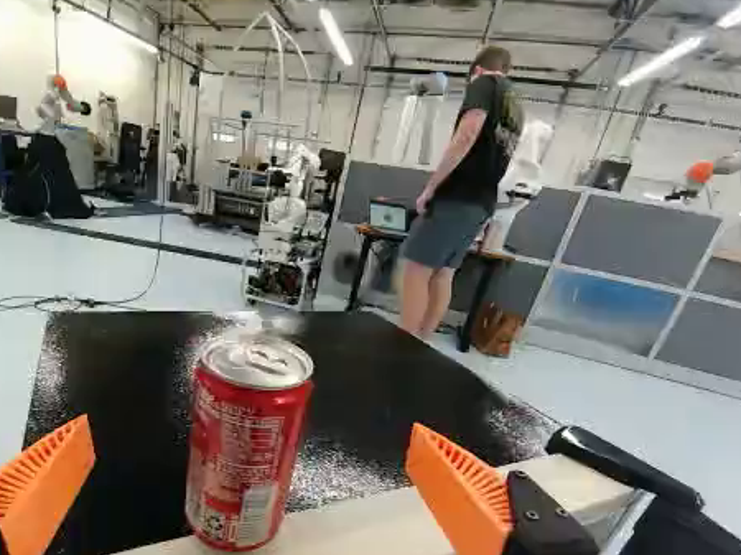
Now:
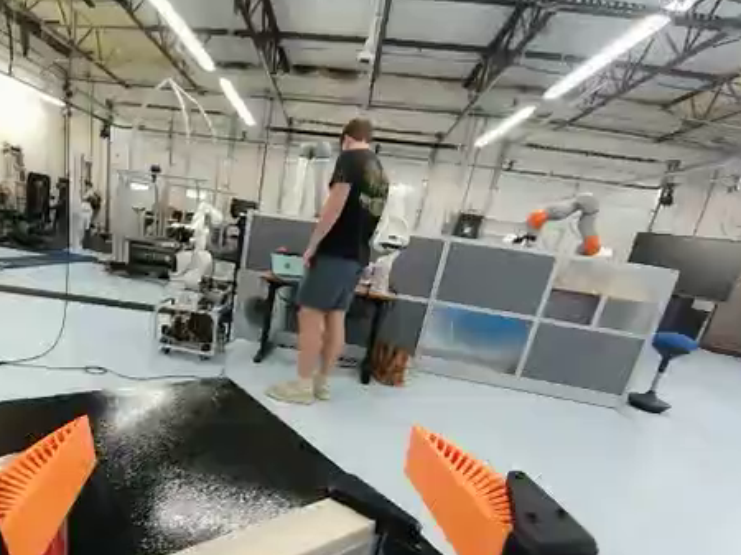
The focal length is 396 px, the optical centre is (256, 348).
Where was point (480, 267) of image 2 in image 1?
[622, 226]
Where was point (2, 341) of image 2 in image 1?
[102, 284]
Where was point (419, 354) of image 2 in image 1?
[529, 325]
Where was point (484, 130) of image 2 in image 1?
[632, 67]
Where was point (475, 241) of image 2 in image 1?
[619, 195]
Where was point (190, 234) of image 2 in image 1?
[286, 179]
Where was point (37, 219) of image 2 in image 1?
[128, 171]
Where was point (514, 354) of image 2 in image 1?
[651, 333]
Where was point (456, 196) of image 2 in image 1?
[587, 147]
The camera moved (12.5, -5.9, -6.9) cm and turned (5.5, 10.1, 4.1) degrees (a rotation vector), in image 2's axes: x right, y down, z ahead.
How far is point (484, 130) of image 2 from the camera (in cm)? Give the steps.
In image 1: (632, 67)
Lens distortion: too large to triangulate
Depth ~ 697.6 cm
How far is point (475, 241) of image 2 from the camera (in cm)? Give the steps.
In image 1: (619, 195)
Lens distortion: too large to triangulate
Depth ~ 333.3 cm
